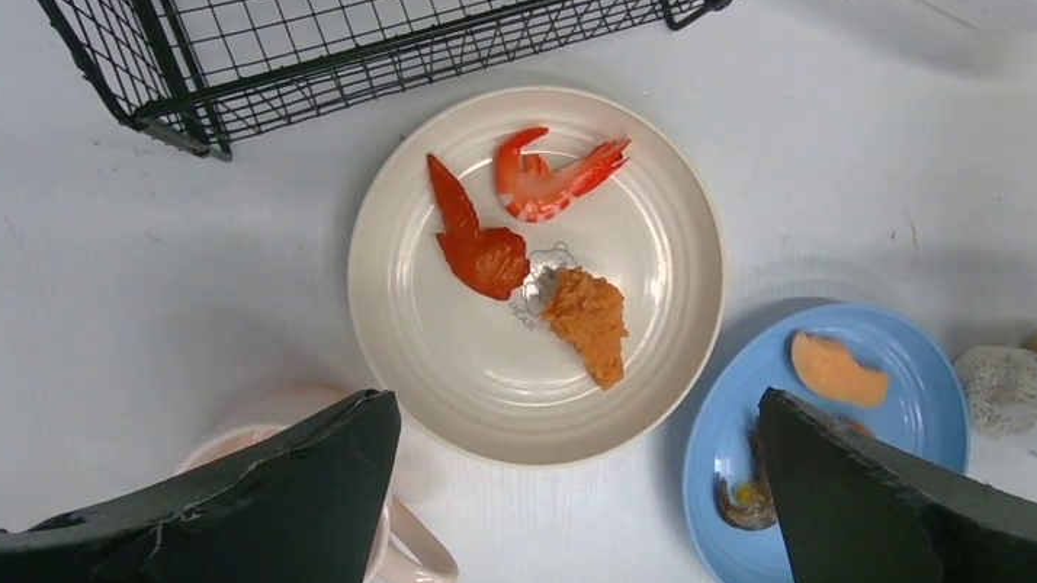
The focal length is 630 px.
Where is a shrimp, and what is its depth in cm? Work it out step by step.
Location: (536, 189)
Opposite edges: (494, 168), (600, 183)
Size in the image = √((600 - 494)² + (183 - 168)²) = 107 px
True size ≈ 5.7 cm
Distance from the camera = focal length × true size / size in the image = 630 × 5.7 / 107 = 33.6 cm
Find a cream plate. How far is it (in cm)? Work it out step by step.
Location: (490, 381)
Opposite edges: (535, 87), (535, 464)
Size in the image = 464 - 87 = 377 px
True size ≈ 19.7 cm
Distance from the camera = focal length × true size / size in the image = 630 × 19.7 / 377 = 32.9 cm
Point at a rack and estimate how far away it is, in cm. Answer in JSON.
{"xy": [221, 54], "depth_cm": 30.2}
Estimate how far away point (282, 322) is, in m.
0.324
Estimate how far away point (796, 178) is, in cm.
38.3
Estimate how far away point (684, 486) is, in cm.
36.5
